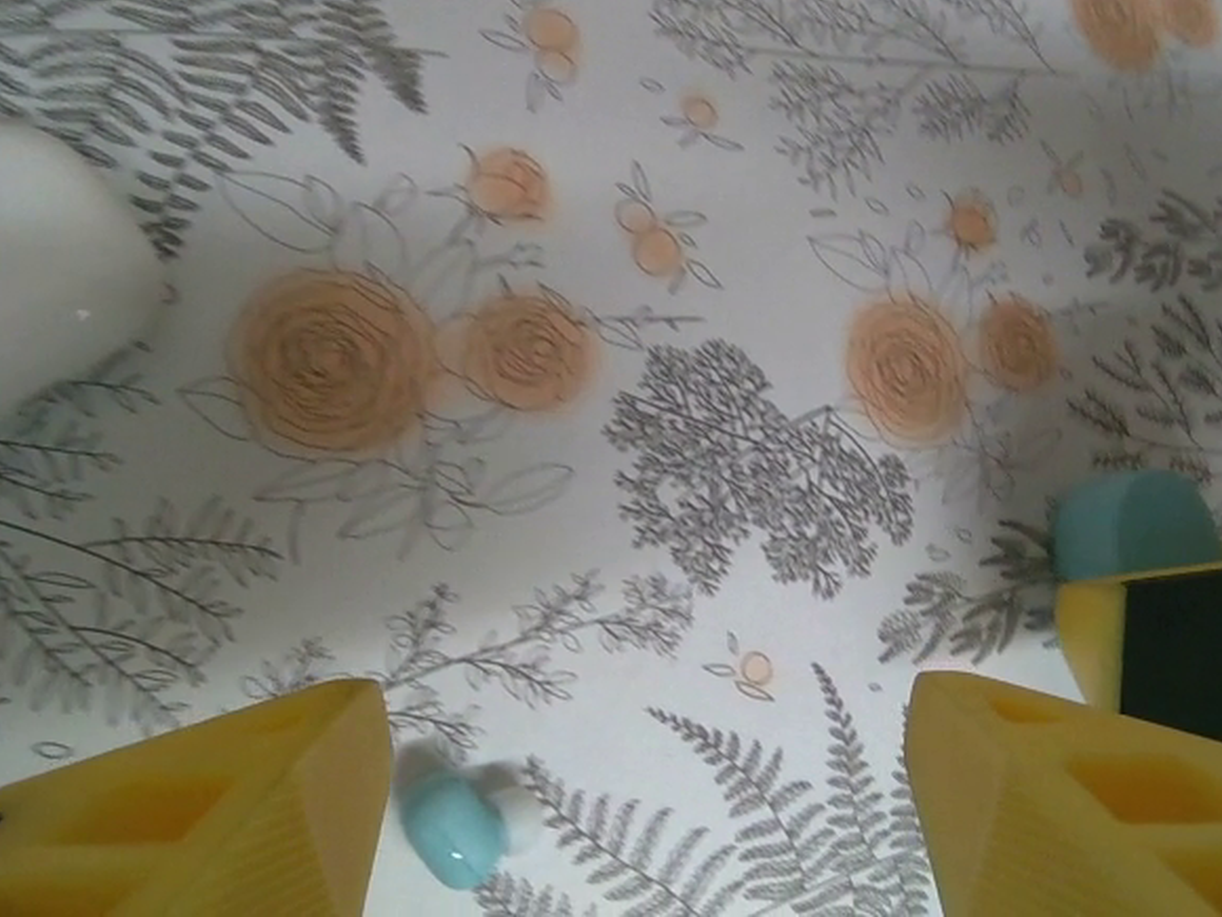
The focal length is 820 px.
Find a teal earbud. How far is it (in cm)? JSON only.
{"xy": [454, 829], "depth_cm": 15.0}
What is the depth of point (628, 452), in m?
0.190
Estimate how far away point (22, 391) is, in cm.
14.2
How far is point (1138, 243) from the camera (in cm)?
27.0
